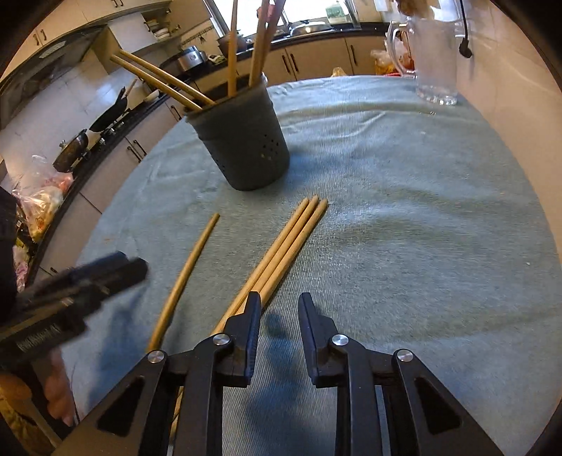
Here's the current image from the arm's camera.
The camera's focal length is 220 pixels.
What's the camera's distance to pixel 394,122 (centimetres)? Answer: 20.7 cm
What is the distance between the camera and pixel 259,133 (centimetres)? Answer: 16.5 cm
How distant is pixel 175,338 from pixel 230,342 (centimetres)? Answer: 10.3 cm
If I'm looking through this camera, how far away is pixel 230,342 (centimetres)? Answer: 7.5 cm
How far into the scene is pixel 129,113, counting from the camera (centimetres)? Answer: 98.5 cm
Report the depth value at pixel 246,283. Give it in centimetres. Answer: 15.1 cm
